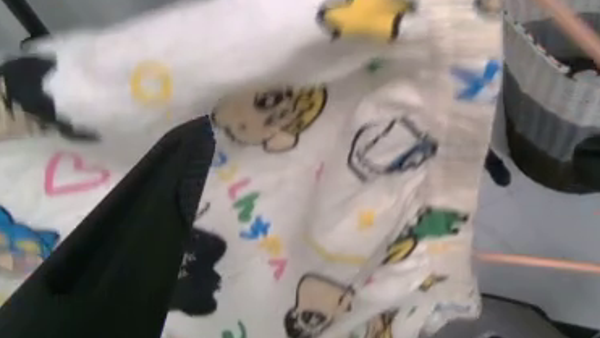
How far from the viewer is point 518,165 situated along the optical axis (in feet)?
4.168

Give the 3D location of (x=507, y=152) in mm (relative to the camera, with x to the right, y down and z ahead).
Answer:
(539, -40, 1297)

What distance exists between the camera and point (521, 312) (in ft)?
2.938

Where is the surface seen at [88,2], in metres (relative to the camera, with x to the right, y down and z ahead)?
(-0.526, -0.420, 1.365)

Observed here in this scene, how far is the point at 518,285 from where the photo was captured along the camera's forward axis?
1.134m

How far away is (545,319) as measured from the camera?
0.887 meters

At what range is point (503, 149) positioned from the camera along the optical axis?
4.262ft

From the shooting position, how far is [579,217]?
46.65 inches

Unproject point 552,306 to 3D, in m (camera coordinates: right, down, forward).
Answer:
(0.554, 0.304, 1.089)

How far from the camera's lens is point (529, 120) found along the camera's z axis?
3.528 feet

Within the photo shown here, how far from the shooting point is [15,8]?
2.141 feet

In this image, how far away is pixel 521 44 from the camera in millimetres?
951
